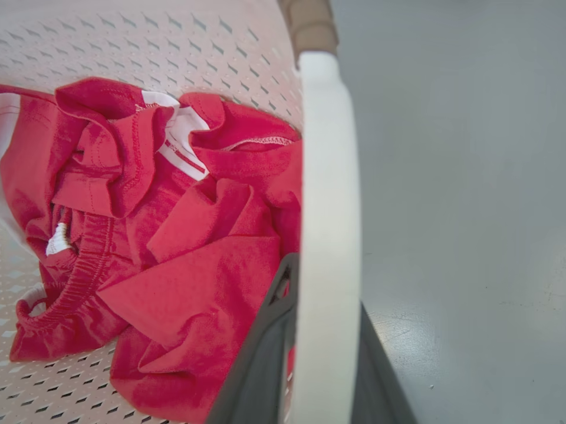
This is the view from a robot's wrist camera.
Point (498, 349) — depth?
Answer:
~28.5 centimeters
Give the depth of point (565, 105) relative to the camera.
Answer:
~27.3 centimeters
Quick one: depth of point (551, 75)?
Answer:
~27.9 centimeters
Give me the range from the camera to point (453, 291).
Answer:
~30.8 centimeters
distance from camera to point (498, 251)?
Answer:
~29.2 centimeters
